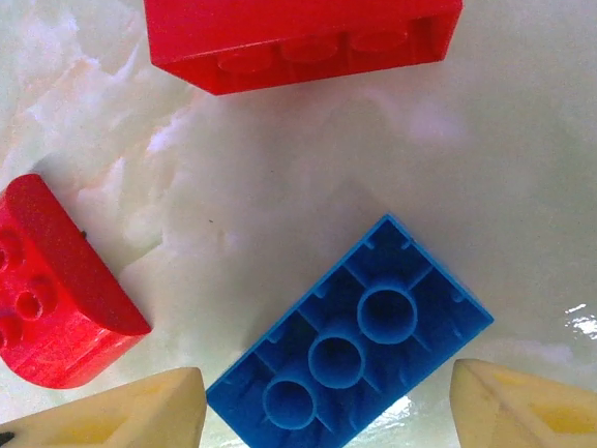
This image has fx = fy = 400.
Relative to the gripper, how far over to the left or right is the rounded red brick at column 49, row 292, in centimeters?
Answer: left by 7.6
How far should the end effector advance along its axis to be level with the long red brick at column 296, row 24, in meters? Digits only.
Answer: 0.019
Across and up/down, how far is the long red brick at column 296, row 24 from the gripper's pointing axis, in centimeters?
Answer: left by 0.6; up by 7.5
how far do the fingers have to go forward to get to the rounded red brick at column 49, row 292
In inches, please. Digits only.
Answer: 0.9
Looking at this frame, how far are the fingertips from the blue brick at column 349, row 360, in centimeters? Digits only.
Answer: 0.7
